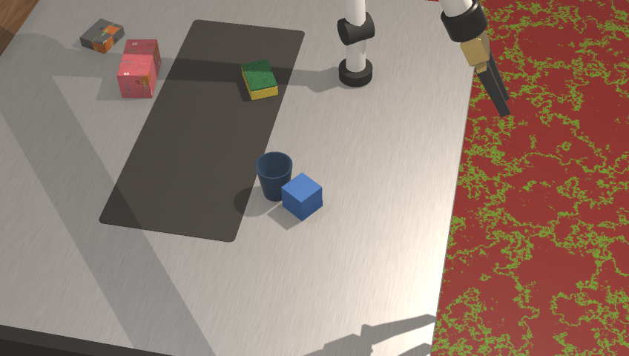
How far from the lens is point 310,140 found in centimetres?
198.4

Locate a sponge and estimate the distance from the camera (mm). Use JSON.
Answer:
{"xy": [259, 79], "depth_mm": 2072}

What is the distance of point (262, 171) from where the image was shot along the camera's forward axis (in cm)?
186.1

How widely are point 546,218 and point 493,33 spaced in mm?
862

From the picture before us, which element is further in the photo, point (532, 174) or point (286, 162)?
point (532, 174)

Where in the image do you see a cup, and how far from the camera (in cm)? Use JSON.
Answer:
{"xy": [274, 173], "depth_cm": 188.2}

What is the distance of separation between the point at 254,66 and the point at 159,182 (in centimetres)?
37.9

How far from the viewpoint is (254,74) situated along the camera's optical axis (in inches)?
82.08

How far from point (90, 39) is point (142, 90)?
0.24 m

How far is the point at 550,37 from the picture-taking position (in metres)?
3.20

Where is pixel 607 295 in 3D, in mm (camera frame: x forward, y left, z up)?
(2453, -787, -316)

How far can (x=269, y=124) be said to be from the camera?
2.02 metres

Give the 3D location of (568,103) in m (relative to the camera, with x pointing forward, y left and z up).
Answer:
(2.971, -0.828, 0.243)

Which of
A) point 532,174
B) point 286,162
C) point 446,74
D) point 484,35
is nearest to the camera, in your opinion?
point 484,35

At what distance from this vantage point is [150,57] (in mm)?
2083

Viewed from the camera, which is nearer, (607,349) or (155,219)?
(155,219)

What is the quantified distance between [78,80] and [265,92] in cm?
45.0

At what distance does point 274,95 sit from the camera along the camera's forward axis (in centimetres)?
208.1

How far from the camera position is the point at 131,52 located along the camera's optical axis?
82.57 inches
